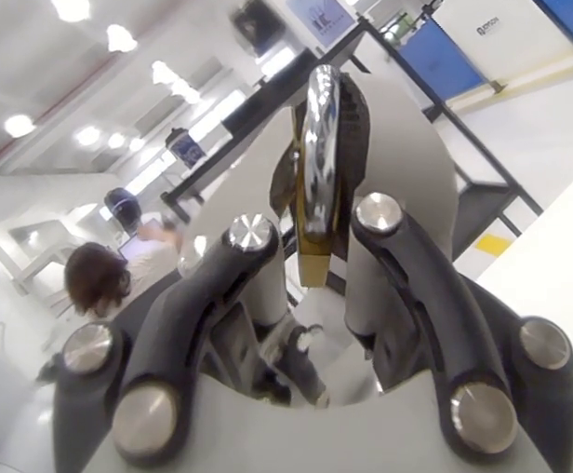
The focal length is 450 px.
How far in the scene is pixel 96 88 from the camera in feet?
16.269

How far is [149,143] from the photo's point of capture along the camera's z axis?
6.301 meters

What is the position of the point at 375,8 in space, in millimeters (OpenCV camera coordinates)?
(1165, -2957, 5360)

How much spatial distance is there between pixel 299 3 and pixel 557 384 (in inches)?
129.06

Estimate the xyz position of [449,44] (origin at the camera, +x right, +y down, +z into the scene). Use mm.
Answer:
(1429, -1638, 3545)

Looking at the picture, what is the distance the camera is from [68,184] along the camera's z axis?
5.973 meters

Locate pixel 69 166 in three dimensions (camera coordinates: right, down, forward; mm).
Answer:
(-2866, -929, 6176)

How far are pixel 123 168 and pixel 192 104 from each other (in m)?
1.354

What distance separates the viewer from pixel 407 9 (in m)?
5.280

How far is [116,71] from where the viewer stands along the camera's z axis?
15.899 feet

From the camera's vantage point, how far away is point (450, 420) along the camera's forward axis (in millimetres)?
71

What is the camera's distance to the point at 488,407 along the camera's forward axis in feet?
0.230

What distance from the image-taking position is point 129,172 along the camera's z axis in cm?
645.2

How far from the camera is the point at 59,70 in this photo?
173.42 inches

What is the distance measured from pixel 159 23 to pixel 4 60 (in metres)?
1.565

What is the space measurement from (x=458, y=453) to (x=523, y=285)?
56.1 centimetres
